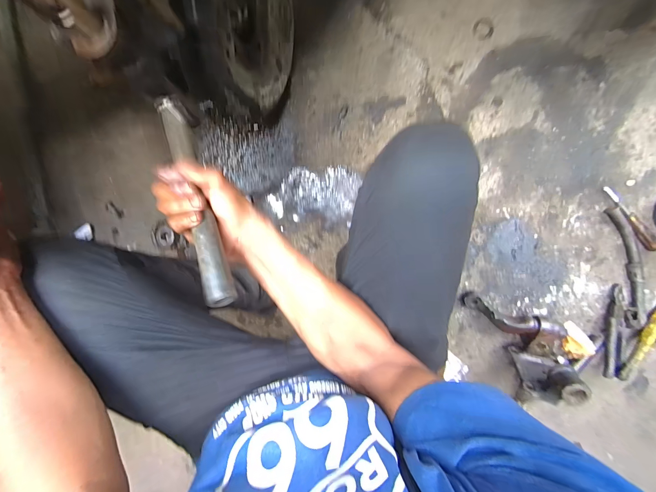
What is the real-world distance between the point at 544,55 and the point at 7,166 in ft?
4.83

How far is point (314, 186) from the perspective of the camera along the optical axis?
772 mm

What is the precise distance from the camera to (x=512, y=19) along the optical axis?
2.342 feet

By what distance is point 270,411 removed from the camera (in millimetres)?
341

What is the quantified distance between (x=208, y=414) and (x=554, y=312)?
805 mm

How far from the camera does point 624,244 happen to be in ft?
2.37

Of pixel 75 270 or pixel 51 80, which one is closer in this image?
pixel 75 270

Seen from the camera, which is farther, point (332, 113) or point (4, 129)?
point (4, 129)

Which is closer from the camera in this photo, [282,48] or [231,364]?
[231,364]

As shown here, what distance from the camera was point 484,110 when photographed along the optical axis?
0.73m

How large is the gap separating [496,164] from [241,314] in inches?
29.52

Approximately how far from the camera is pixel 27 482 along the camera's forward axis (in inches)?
10.67

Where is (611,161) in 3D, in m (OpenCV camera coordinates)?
(0.674, -0.202, 0.719)

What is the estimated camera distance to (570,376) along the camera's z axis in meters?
0.60

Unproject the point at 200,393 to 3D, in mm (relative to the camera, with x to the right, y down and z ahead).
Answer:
(-173, 200, 410)

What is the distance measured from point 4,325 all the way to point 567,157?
3.381 ft

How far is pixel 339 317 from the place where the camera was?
0.36 meters

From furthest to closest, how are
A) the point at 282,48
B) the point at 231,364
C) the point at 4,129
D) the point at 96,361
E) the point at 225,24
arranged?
the point at 4,129 > the point at 282,48 > the point at 225,24 > the point at 231,364 > the point at 96,361

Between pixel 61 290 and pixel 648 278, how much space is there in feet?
3.74

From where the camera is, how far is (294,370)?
445mm

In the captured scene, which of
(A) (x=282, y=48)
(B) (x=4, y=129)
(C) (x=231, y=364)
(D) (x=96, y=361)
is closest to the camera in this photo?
(D) (x=96, y=361)

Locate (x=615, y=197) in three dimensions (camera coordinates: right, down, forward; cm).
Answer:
(68.1, -11.5, 71.5)

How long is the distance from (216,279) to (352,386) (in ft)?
0.69
